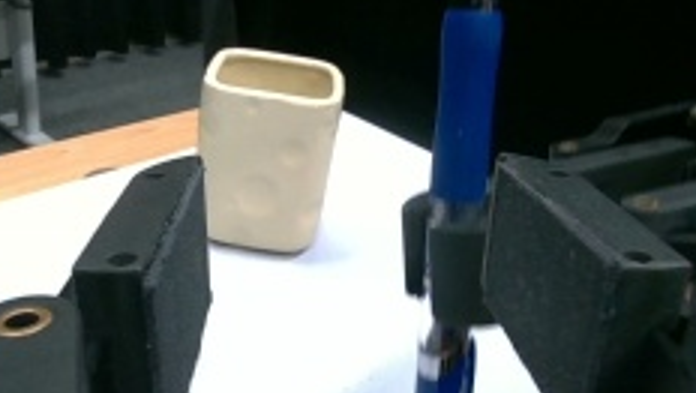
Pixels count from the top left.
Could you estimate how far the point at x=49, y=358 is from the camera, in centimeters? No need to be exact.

approximately 6 cm

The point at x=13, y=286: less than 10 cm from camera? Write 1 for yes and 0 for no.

0

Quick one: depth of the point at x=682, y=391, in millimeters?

approximately 70 mm

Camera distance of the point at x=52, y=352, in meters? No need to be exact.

approximately 0.06 m

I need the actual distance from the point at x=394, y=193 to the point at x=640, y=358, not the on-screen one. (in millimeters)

approximately 439 mm

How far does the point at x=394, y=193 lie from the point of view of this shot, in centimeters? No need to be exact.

approximately 52 cm

